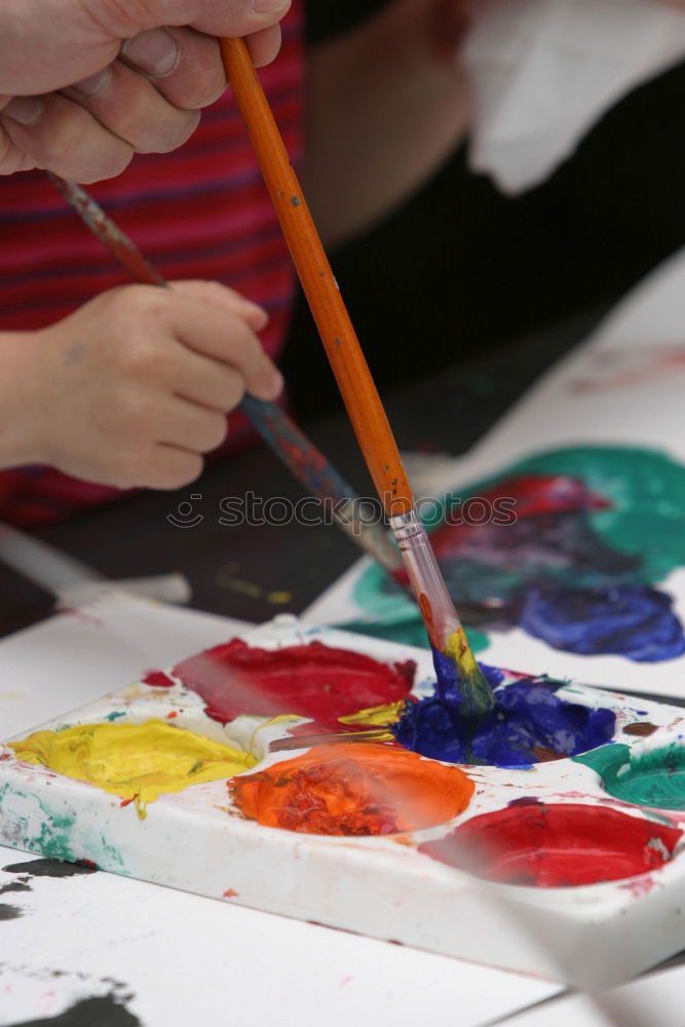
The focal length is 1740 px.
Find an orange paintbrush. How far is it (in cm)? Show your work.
Location: (358, 388)
Edges: (230, 39), (477, 712)
Apparent size = √((477 − 230)² + (712 − 39)²) = 717 px
True size ≈ 13.9 cm
Depth = focal length × true size ÷ apparent size = 1740 × 13.9 ÷ 717 = 33.7 cm
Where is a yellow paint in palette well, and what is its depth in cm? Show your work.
Location: (135, 757)
Edges: (9, 747), (254, 765)
Apparent size = √((254 − 9)² + (765 − 747)²) = 246 px
True size ≈ 4.7 cm
Depth = focal length × true size ÷ apparent size = 1740 × 4.7 ÷ 246 = 33.2 cm
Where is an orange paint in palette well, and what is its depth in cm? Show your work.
Location: (352, 792)
Edges: (229, 794), (471, 790)
Apparent size = √((471 − 229)² + (794 − 790)²) = 242 px
True size ≈ 4.3 cm
Depth = focal length × true size ÷ apparent size = 1740 × 4.3 ÷ 242 = 30.9 cm
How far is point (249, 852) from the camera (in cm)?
29.9
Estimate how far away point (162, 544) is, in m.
0.46
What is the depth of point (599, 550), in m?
0.44
